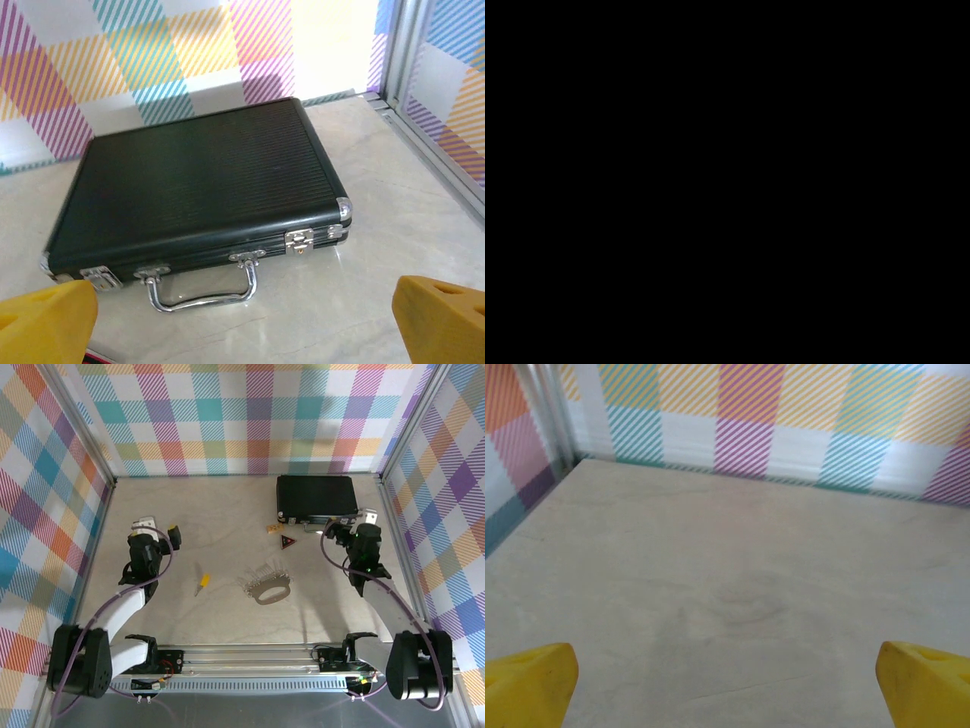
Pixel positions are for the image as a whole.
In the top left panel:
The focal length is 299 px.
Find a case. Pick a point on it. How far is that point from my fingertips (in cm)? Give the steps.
Where the fingertips would meet: at (243, 295), depth: about 9.3 cm
Case: at (205, 182), depth: about 31.0 cm
Forward = object depth - fingertip depth = 31.0 - 9.3 = 21.7 cm
Right of the fingertips: about -3.6 cm
Down from the fingertips: about -3.6 cm
Straight-line distance = sqrt(forward^2 + right^2 + down^2) = sqrt(21.7^2 + (-3.6)^2 + (-3.6)^2) = 22.3 cm
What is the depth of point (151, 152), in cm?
36.0
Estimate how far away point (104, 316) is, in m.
0.30
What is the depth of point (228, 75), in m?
0.47
